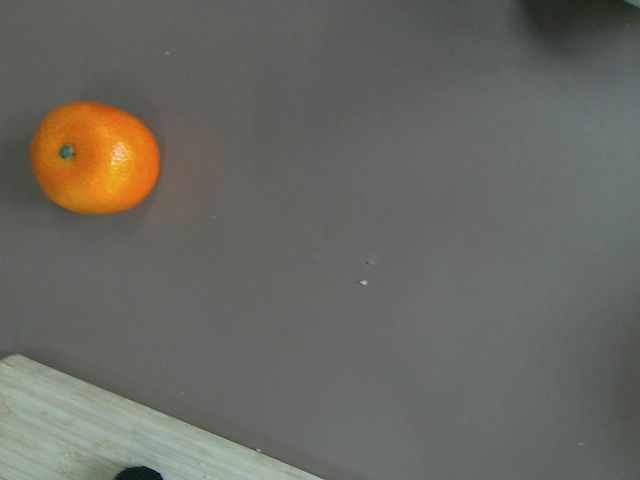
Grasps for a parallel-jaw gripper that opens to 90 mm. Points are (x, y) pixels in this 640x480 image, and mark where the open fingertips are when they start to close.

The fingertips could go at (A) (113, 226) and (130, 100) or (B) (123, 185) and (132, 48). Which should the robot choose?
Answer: A

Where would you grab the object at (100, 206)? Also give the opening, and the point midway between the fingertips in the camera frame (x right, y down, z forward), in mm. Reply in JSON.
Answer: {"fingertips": [[91, 227], [115, 93]], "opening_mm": 90, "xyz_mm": [-144, -51, 306]}

